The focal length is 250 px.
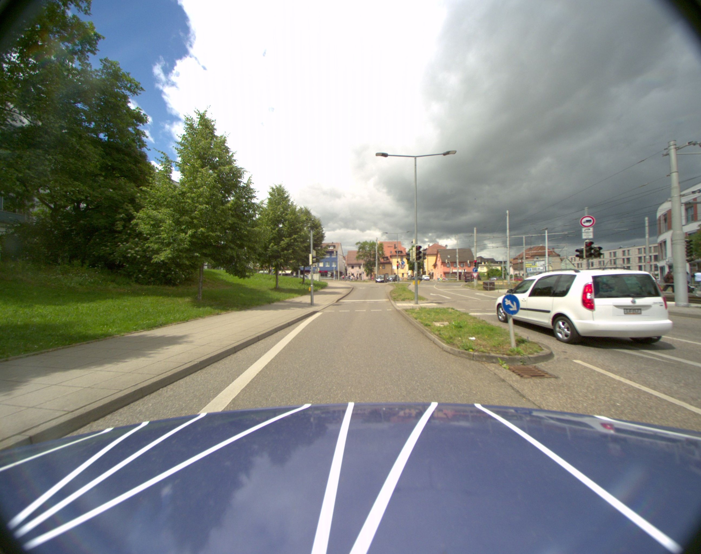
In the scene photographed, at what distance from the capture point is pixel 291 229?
65.0ft

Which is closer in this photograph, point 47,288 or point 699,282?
point 47,288

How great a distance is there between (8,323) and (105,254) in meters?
10.1

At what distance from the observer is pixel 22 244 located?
46.8 feet

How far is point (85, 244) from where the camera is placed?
50.5 feet

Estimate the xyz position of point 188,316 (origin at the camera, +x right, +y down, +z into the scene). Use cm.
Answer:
(-589, 134, 886)

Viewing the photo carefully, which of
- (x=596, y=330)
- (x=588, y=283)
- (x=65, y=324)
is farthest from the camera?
(x=65, y=324)

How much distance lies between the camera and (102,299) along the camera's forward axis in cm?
1054

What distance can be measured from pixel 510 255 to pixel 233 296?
3597 cm

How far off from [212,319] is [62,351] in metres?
4.31

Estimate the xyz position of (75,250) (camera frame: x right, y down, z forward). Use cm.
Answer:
(-1773, -185, 1581)

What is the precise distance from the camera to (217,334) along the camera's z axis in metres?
6.88

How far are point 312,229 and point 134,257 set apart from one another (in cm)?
1794

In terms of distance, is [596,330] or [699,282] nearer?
[596,330]

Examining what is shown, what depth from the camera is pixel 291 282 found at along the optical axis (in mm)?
28980

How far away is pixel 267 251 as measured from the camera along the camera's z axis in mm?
20762

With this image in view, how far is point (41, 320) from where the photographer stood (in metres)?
6.72

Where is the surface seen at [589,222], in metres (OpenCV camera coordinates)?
(11.84, -2.84, 12.28)

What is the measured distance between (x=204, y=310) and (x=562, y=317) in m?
11.7

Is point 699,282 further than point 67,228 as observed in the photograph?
Yes

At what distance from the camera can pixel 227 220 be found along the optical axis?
10791mm

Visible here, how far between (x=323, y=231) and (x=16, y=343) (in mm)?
25116

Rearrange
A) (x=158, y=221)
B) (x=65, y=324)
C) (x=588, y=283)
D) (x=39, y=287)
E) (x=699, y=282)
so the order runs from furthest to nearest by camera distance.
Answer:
(x=699, y=282)
(x=39, y=287)
(x=158, y=221)
(x=65, y=324)
(x=588, y=283)
